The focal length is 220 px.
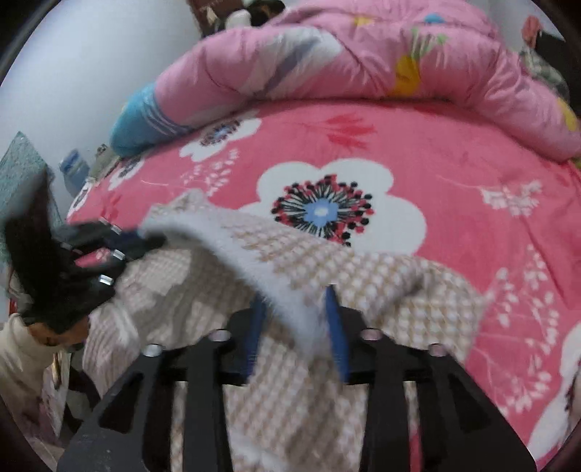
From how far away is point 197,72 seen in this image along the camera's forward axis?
430mm

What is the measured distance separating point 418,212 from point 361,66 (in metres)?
0.362

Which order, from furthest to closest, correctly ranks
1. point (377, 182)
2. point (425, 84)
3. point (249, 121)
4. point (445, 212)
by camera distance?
point (249, 121), point (425, 84), point (377, 182), point (445, 212)

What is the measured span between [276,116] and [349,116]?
0.168 m

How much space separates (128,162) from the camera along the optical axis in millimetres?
611

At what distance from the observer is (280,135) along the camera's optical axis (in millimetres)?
403

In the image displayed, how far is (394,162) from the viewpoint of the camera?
29.5cm

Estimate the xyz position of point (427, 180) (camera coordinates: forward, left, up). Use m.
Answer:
(0.260, -0.178, 0.079)

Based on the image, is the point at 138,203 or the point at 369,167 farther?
the point at 138,203

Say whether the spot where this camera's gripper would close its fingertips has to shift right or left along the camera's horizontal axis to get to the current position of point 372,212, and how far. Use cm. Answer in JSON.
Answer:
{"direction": "right", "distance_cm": 8.8}

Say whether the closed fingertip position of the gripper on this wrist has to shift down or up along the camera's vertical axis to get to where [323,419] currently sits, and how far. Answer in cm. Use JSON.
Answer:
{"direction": "down", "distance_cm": 8.8}

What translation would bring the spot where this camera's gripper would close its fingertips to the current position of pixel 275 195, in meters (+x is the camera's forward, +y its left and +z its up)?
(0.175, 0.032, 0.096)

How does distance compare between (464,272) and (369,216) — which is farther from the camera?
(369,216)

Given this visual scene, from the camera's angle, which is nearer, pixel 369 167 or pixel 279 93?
pixel 369 167

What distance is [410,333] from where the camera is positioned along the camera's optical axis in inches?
5.18

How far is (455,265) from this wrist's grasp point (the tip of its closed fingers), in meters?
0.172

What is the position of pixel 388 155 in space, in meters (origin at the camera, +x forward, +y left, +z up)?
(0.306, -0.140, 0.127)

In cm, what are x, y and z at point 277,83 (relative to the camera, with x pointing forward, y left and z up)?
(46.9, 4.9, 39.4)

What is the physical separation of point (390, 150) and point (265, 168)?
0.204 meters

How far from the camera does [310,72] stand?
0.412 metres

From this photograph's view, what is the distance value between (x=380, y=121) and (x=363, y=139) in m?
0.083

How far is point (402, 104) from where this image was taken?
1.319 feet

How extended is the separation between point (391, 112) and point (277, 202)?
0.327 metres

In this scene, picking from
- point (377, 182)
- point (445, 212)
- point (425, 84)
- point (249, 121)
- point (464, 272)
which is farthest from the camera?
point (249, 121)

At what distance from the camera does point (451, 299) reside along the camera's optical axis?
13.1cm

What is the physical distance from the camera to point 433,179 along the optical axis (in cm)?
25.9

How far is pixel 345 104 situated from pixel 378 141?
177 millimetres
